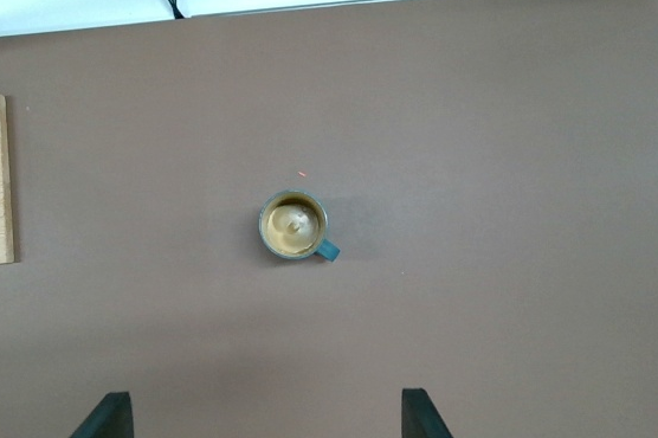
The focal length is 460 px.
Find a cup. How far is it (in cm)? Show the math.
Position in the image: (292, 223)
Edges: (298, 258), (301, 190)
Apparent size = √((301 − 298)² + (258 − 190)²) = 68 px
True size ≈ 9.0 cm
Depth = focal length × true size / apparent size = 460 × 9.0 / 68 = 60.9 cm
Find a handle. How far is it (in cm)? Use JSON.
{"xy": [327, 250], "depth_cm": 61.2}
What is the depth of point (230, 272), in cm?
63.0
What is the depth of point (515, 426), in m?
0.62
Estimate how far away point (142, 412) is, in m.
0.62
